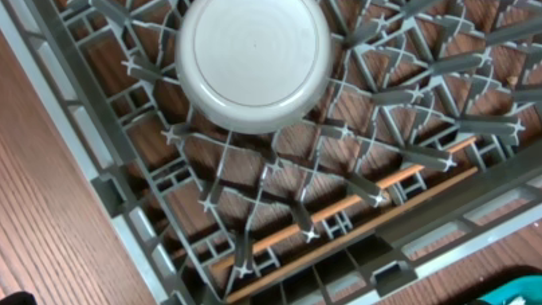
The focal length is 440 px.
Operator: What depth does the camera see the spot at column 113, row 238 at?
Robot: 387mm
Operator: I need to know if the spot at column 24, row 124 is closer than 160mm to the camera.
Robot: no
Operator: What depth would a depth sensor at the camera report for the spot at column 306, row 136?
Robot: 379mm
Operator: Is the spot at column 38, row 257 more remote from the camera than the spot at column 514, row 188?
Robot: yes
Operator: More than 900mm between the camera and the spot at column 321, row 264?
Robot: no
